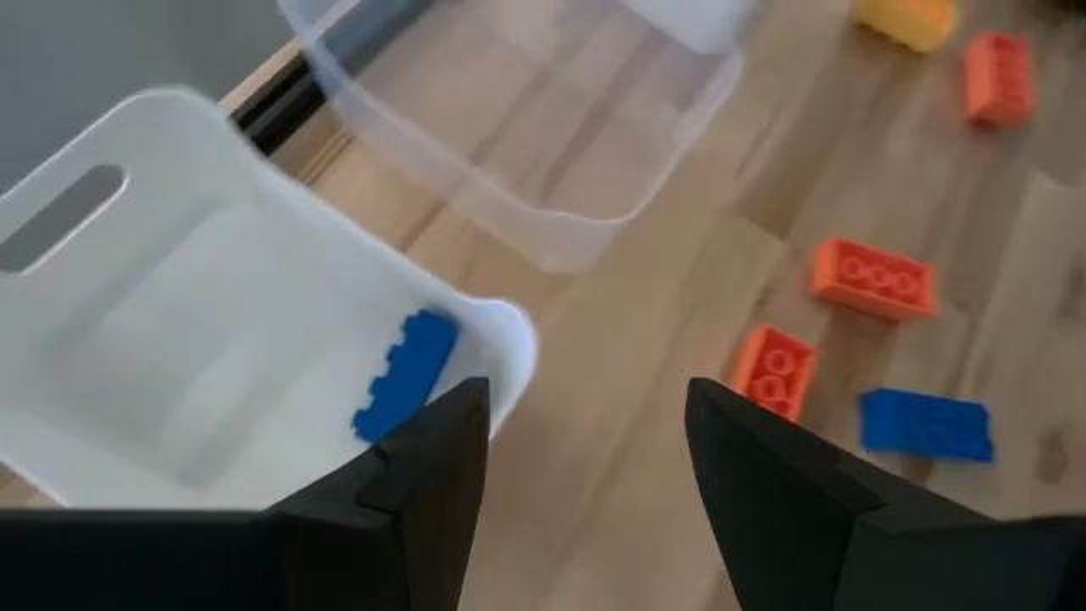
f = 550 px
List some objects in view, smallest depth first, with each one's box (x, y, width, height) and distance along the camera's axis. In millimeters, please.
- blue toy brick: [353, 311, 105, 132], 247 mm
- white plastic bin: [0, 90, 536, 417], 266 mm
- orange toy brick: [733, 326, 83, 95], 287 mm
- blue toy brick: [860, 389, 134, 74], 287 mm
- orange toy brick: [813, 238, 122, 84], 316 mm
- clear plastic container: [280, 0, 472, 272], 338 mm
- orange toy brick: [964, 32, 73, 95], 387 mm

